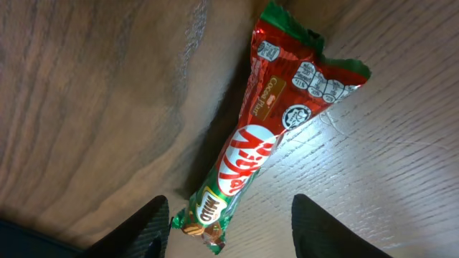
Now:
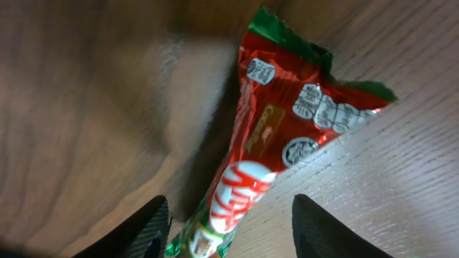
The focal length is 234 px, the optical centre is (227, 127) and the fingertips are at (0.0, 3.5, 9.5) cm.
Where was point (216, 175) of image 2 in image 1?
[224, 145]
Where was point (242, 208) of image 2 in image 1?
[247, 170]
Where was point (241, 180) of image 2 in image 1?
[247, 141]
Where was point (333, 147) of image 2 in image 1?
[326, 128]
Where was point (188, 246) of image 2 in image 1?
[195, 211]
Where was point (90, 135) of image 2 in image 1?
[115, 106]
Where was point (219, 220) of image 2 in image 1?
[226, 181]
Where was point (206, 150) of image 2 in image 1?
[215, 128]
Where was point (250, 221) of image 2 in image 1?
[250, 200]
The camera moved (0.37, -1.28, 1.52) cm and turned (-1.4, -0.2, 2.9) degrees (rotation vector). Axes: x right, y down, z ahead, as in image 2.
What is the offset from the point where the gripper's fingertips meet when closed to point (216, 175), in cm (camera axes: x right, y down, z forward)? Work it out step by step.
Same point in image 1: (224, 145)
Lens distortion: small
Corrected for the turn = (224, 145) rotated by (1.4, 0.2, -2.9) degrees = (226, 139)
Shift in y = 139 - 175 = -36 px
Pixels from centre = 139 - 127 = 12 px
Depth = (focal length · move down - pixels from centre · move ahead) / shift = (234 · (-1.28) - 12 · 1.52) / (-36) = (-299.52 - 18.24) / (-36) = -317.76 / (-36) = 8.8 cm
Right of the camera = (x - centre x) · depth / focal length = (216 - 227) · 8.8 / 234 = -0.4 cm
Down from the camera = (y - centre y) · depth / focal length = (175 - 127) · 8.8 / 234 = 1.8 cm
Offset = (right, down, depth) - fingertips = (-0.4, 1.8, 8.8) - (0.0, 3.5, 9.5) = (-0.4, -1.7, -0.7) cm
Between the fingers? maybe
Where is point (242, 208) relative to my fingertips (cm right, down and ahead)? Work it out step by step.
Same point in image 1: (247, 170)
Lens distortion: small
Corrected for the turn = (247, 170) rotated by (1.4, 0.2, -2.9) degrees = (250, 163)
Shift in y = 163 - 208 = -45 px
Pixels from centre = 163 - 127 = 36 px
Depth = (focal length · move down - pixels from centre · move ahead) / shift = (234 · (-1.28) - 36 · 1.52) / (-45) = (-299.52 - 54.72) / (-45) = -354.24 / (-45) = 7.9 cm
Right of the camera = (x - centre x) · depth / focal length = (242 - 227) · 7.9 / 234 = 0.5 cm
Down from the camera = (y - centre y) · depth / focal length = (208 - 127) · 7.9 / 234 = 2.7 cm
Offset = (right, down, depth) - fingertips = (0.5, 2.7, 7.9) - (0.0, 3.5, 9.5) = (0.5, -0.8, -1.6) cm
Between the fingers? maybe
